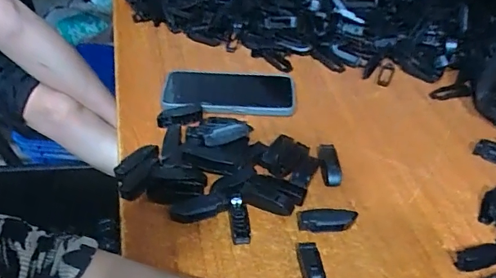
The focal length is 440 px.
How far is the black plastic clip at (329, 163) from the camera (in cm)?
47.6
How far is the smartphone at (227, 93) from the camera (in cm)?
54.9
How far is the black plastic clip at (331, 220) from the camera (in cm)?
41.7
